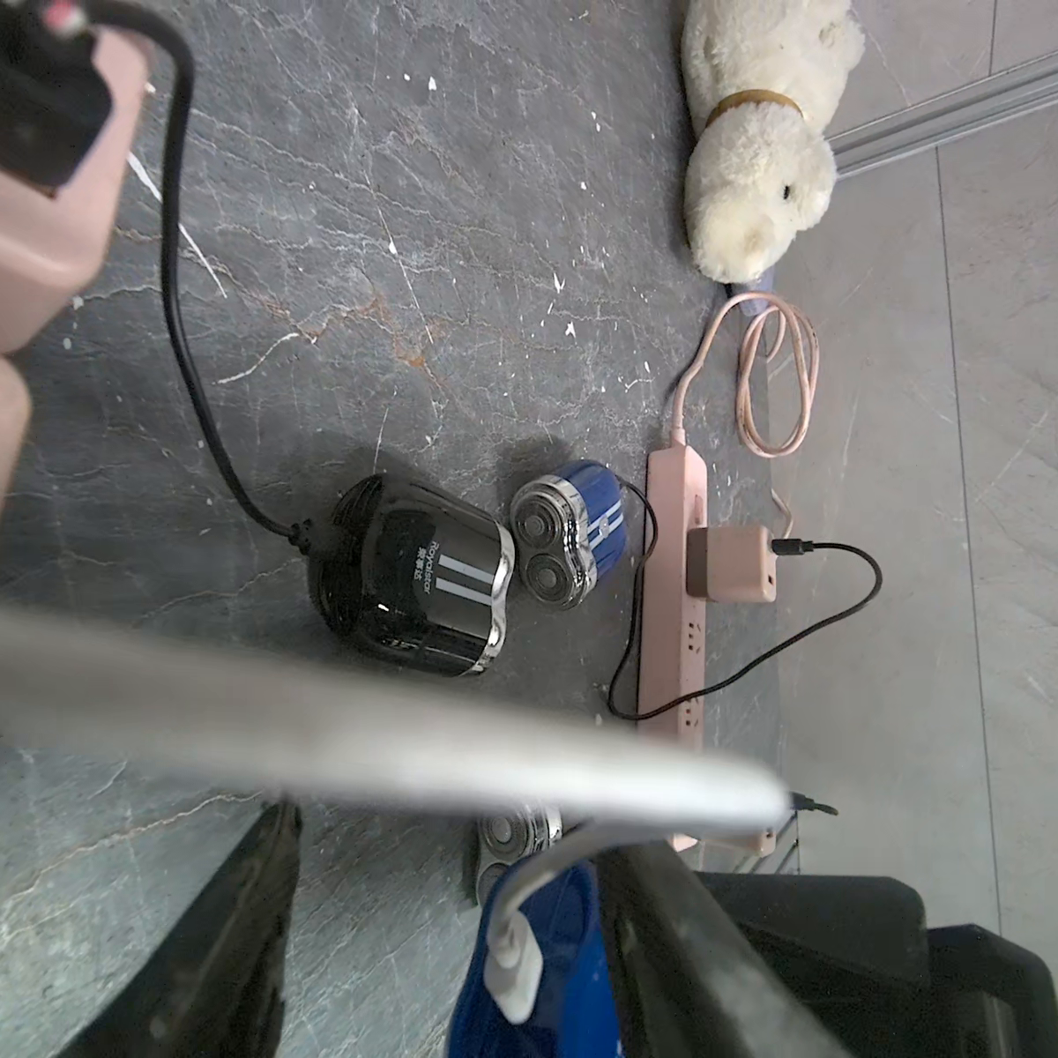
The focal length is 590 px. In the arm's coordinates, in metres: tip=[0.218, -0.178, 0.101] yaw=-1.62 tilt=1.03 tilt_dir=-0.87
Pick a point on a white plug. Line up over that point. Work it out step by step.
White plug: at (510, 972)
Spot straight below the gripper: (179, 755)
Offset right in the image ≈ 0.011 m
Offset up in the image ≈ -0.021 m
Image right, in the arm's axes = (cos(yaw), sin(yaw)) = (cos(-1.62), sin(-1.62)) = (-0.049, -0.999)
Image up, in the arm's axes = (-sin(yaw), cos(yaw)) = (0.999, -0.049)
Move = offset right × image right + offset up × image up = 0.011 × (-0.049, -0.999) + (-0.021) × (0.999, -0.049) = (-0.022, -0.010) m
Goal = tip + move = (0.218, -0.178) + (-0.022, -0.010) = (0.196, -0.188) m
Distance to move = √((-0.022)² + (-0.010)²) = 0.024 m
Already lined up (within 0.02 m)? 0.024 ≥ 0.02, so no
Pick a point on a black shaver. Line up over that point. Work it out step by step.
Black shaver: at (412, 577)
Spot straight below the gripper: (179, 755)
Offset right in the image ≈ 0.051 m
Offset up in the image ≈ 0.043 m
Image right, in the arm's axes = (cos(yaw), sin(yaw)) = (cos(-1.62), sin(-1.62)) = (-0.049, -0.999)
Image up, in the arm's axes = (-sin(yaw), cos(yaw)) = (0.999, -0.049)
Move = offset right × image right + offset up × image up = 0.051 × (-0.049, -0.999) + 0.043 × (0.999, -0.049) = (0.040, -0.053) m
Goal = tip + move = (0.218, -0.178) + (0.040, -0.053) = (0.258, -0.231) m
Distance to move = √(0.040² + (-0.053)²) = 0.066 m
Already lined up (within 0.02 m)? 0.066 ≥ 0.02, so no
